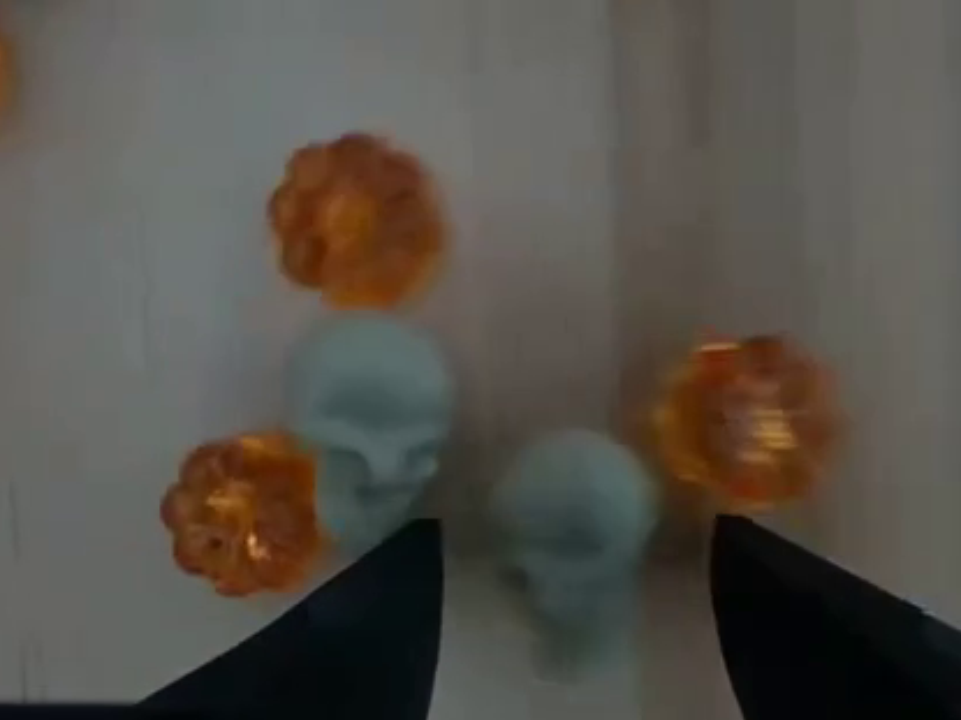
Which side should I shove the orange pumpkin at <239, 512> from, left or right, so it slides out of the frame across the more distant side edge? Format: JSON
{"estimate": "left"}

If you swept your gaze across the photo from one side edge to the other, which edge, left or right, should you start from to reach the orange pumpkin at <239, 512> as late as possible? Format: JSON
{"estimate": "right"}

